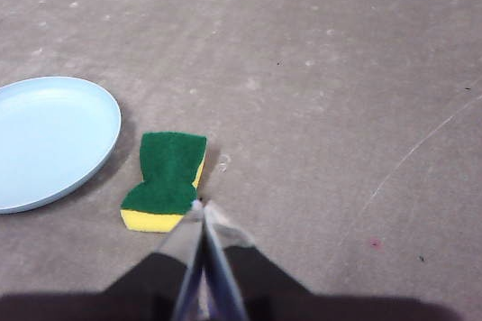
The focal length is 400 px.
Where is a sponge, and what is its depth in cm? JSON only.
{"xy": [172, 156], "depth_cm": 39.0}
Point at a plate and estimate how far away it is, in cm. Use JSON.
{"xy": [33, 138], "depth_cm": 45.6}
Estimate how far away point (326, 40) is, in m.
0.573
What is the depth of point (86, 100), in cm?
48.5
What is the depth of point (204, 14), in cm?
64.4
